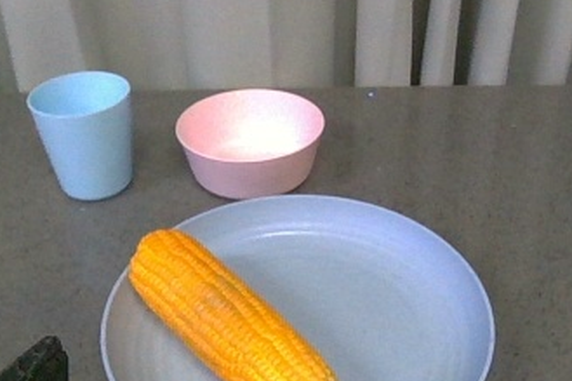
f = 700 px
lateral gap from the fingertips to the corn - left: 43 millimetres
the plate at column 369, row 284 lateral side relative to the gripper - right
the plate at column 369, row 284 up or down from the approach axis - down
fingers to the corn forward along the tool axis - 210 millimetres
